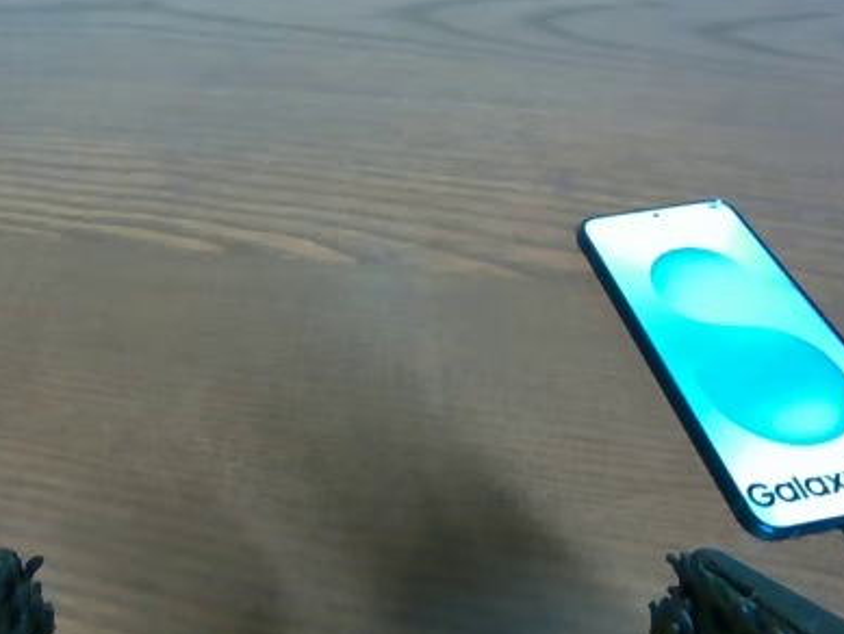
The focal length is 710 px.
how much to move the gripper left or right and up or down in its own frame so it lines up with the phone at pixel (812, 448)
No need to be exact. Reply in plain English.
Aligning the claw with the phone at pixel (812, 448) in the tool frame takes 16 cm right and 7 cm down.
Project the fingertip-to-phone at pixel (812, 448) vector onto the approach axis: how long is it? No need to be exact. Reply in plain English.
Moving straight along its axis, the tool tip reaches the level of the phone at pixel (812, 448) after 13 cm.
